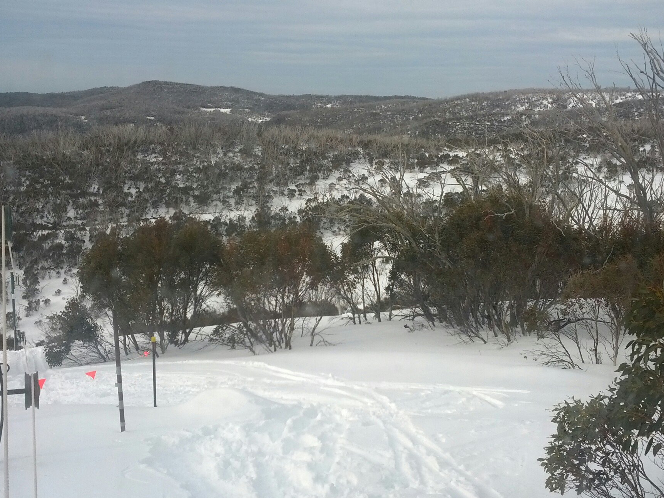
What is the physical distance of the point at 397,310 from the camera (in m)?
21.0

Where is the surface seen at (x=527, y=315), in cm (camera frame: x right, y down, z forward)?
(419, 142, 1278)

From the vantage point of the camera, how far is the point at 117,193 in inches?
1318

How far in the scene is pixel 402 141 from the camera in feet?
133

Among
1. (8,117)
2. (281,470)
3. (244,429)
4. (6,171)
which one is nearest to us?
(281,470)

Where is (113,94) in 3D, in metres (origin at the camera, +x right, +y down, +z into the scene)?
(-26.93, -19.02, 74.79)

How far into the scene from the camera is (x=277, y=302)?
15.4 metres

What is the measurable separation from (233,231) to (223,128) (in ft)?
65.0

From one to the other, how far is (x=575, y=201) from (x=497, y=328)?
199 inches

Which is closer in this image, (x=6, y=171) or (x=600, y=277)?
(x=600, y=277)

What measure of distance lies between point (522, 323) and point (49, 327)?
15.0 meters

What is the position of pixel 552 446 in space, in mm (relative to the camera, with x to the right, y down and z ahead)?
(1466, 1313, 3950)

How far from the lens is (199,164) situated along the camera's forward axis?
3819 centimetres

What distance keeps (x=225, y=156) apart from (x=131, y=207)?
9451 millimetres

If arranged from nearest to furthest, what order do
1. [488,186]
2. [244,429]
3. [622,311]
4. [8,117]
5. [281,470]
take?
[281,470]
[244,429]
[622,311]
[488,186]
[8,117]

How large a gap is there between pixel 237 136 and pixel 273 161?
21.3 ft

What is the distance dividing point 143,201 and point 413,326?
838 inches

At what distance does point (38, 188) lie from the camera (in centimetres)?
3293

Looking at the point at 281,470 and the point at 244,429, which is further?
the point at 244,429

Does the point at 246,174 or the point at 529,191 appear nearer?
the point at 529,191

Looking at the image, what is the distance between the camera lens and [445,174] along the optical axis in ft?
107

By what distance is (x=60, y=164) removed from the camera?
35.9 meters

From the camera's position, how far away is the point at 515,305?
13326 millimetres
